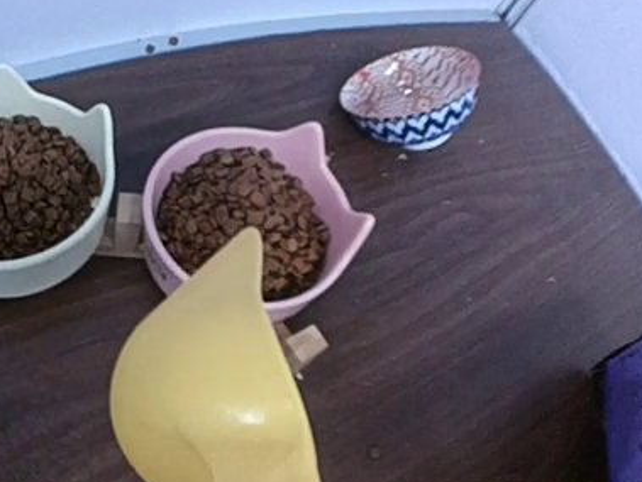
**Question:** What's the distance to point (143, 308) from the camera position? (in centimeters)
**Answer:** Roughly 33.7 centimeters from the viewpoint.

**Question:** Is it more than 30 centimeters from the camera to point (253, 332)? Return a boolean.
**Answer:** False

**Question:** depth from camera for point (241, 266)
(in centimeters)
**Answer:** Around 15.0 centimeters.

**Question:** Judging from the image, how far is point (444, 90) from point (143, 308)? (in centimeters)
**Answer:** I get 28.3 centimeters.

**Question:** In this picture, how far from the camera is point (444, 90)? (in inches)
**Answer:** About 17.3 inches.

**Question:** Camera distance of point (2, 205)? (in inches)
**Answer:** 11.3 inches or so.

